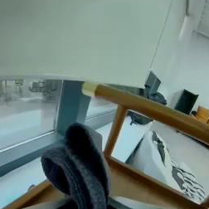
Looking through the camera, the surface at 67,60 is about 0.337 meters away.
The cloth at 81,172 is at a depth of 0.068 meters.
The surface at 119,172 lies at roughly 0.212 meters from the camera.
